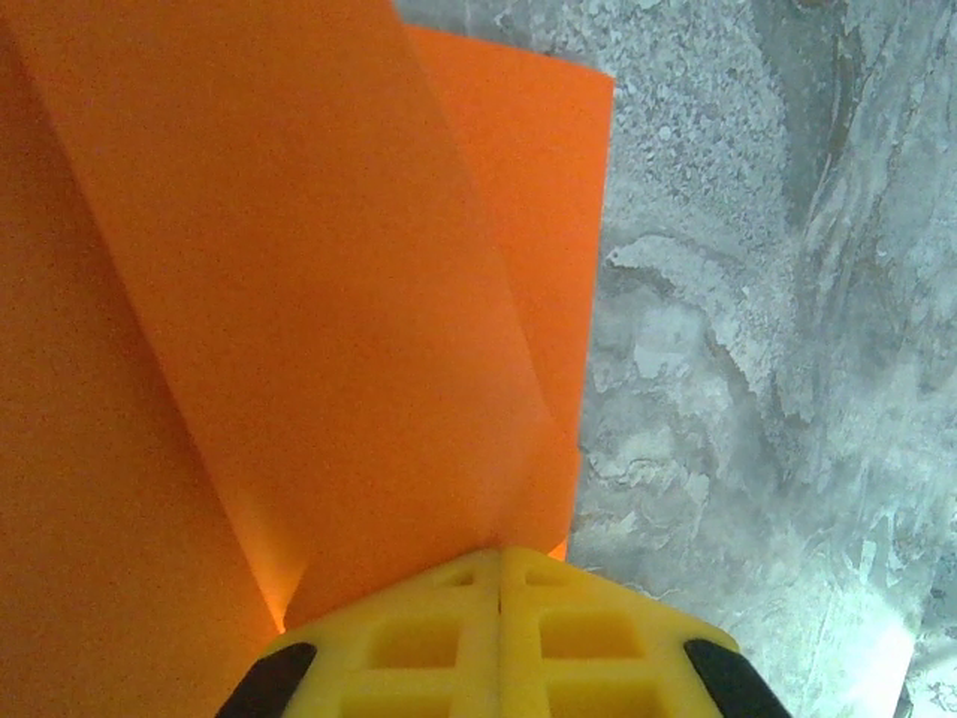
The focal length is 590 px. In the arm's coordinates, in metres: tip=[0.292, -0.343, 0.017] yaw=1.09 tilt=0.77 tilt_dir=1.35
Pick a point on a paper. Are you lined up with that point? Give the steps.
Paper: pixel (299, 329)
Going straight down, the gripper lands at: (488, 577)
Offset right in the picture ≈ -0.029 m
Offset up in the picture ≈ 0.045 m
Picture right, in the arm's axes = (cos(yaw), sin(yaw)) = (cos(1.09), sin(1.09)) = (0.462, 0.887)
Picture up, in the arm's axes = (-sin(yaw), cos(yaw)) = (-0.887, 0.462)
Move = offset right × picture right + offset up × picture up = -0.029 × (0.462, 0.887) + 0.045 × (-0.887, 0.462) = (-0.053, -0.005) m
Target = tip + move = (0.292, -0.343) + (-0.053, -0.005) = (0.239, -0.348) m
Length of the move = √((-0.053)² + (-0.005)²) = 0.053 m
Lined up (within 0.02 m)? 0.053 ≥ 0.02, so no
